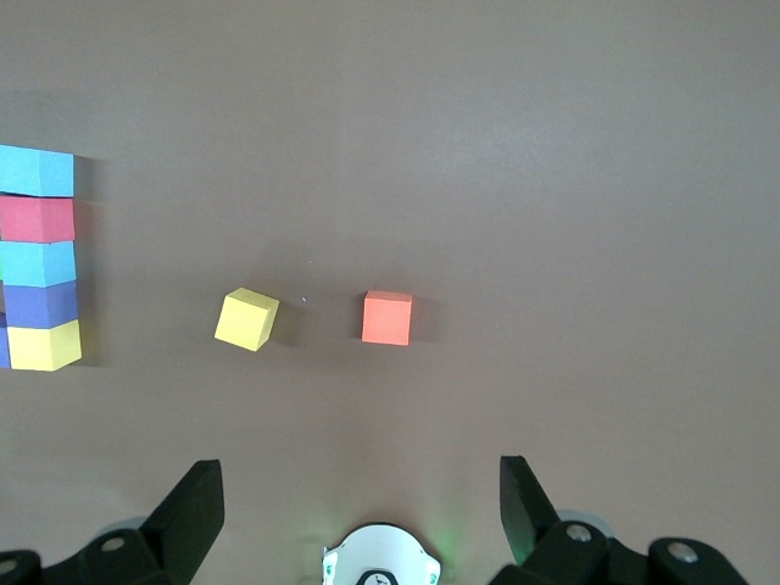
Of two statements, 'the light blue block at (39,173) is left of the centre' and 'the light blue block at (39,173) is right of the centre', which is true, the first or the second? The first.
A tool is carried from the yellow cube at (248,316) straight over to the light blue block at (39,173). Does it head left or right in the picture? Left.
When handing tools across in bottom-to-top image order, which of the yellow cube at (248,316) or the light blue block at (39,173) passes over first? The yellow cube.
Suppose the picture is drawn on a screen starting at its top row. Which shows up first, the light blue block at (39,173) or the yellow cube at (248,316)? The light blue block.
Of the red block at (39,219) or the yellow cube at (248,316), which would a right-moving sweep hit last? The yellow cube.
